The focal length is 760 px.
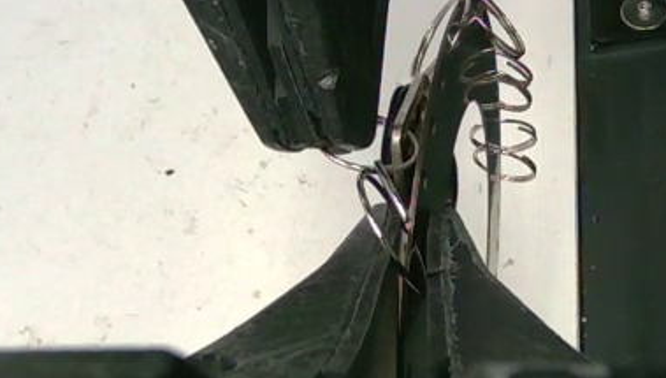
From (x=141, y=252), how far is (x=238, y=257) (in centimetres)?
7.4

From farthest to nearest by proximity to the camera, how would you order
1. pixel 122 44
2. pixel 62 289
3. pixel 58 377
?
pixel 122 44 → pixel 62 289 → pixel 58 377

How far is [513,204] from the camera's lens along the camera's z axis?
43.5 centimetres

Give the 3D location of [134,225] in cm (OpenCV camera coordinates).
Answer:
(-13.2, 2.4, 54.3)

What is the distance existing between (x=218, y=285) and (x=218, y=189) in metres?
0.070

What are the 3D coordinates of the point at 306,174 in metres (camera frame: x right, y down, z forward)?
(-0.015, -0.010, 0.502)

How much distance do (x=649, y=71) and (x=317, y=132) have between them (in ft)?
1.207

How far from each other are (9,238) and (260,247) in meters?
0.206

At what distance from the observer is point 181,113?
0.573 metres

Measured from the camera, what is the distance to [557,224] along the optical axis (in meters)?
0.418

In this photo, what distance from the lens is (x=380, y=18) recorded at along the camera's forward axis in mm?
127

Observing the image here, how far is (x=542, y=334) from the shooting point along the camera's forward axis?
0.274 feet

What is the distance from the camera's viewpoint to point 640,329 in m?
0.374

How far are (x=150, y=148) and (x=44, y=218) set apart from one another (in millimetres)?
90

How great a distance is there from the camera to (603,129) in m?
0.430

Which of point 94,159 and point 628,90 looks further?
point 94,159

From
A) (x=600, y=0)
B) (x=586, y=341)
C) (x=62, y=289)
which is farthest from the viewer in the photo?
(x=62, y=289)

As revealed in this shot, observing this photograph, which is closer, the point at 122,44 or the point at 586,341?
the point at 586,341

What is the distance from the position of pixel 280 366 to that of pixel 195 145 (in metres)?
0.489

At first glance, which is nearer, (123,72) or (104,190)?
(104,190)

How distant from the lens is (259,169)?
0.521 m

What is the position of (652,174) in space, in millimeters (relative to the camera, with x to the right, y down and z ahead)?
(178, -7, 405)

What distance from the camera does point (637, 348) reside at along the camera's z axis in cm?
37.0
